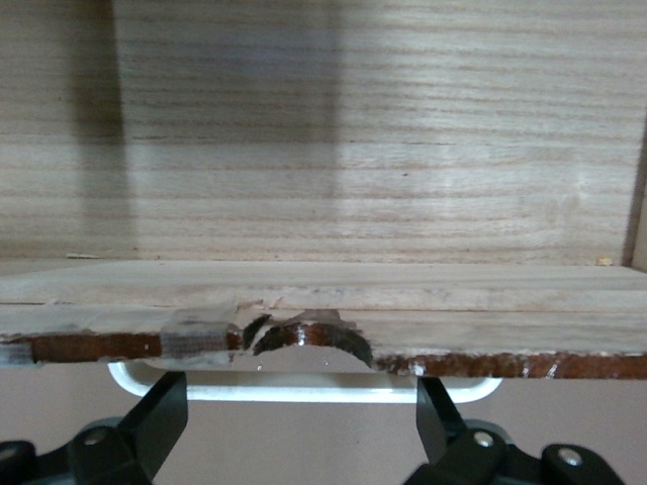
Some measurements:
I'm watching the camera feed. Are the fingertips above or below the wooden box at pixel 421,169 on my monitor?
below
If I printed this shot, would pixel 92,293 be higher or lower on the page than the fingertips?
higher
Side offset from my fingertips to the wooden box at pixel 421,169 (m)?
right 0.053 metres
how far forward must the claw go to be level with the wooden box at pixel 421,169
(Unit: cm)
~2.1 centimetres
